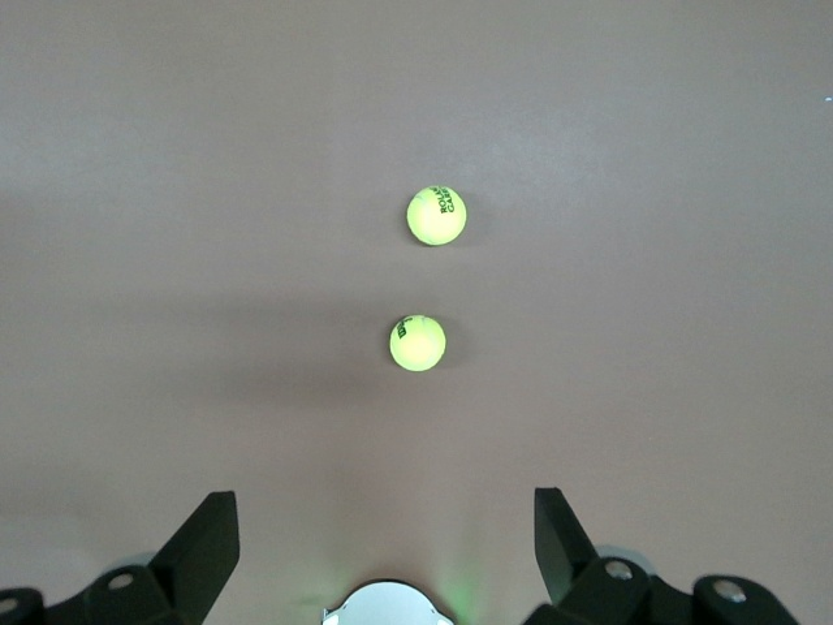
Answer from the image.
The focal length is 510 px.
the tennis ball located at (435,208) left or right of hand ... right
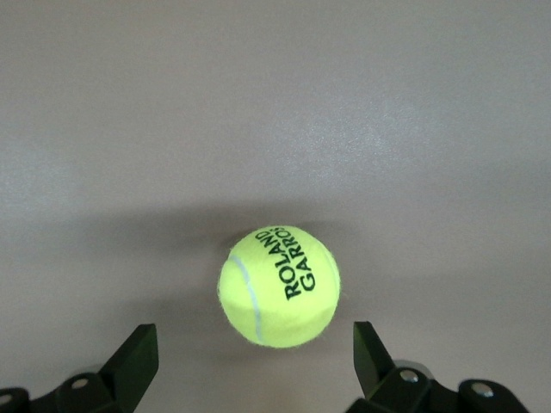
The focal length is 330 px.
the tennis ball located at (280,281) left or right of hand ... right
